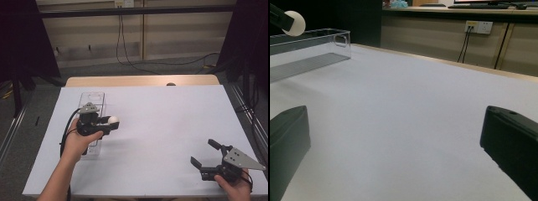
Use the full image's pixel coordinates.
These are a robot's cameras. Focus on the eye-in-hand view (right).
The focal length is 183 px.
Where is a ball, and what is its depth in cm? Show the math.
Position in the image: (295, 22)
Endpoints: (293, 36), (295, 12)
Span in pixels = √((295 - 293)² + (36 - 12)²) = 24 px
Physical span ≈ 3.9 cm
Depth = focal length × physical span / span in pixels = 183 × 3.9 / 24 = 29.7 cm
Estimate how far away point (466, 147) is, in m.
0.202
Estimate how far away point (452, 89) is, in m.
0.330
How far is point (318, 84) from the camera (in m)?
0.365
